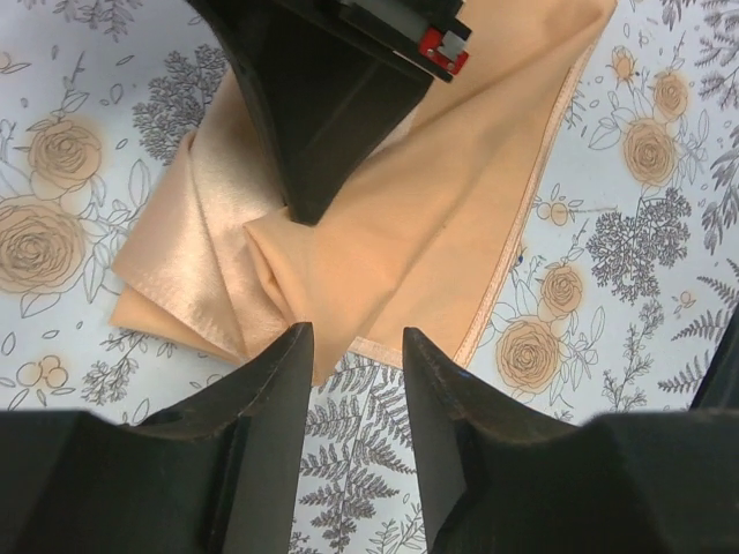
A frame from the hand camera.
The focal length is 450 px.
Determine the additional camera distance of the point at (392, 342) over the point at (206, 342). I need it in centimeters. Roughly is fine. about 3 centimeters
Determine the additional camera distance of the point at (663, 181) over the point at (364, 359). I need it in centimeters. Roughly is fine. about 6 centimeters
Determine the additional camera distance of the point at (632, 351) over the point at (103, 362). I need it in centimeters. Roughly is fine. about 7 centimeters
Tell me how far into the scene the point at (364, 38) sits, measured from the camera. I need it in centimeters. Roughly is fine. about 13 centimeters
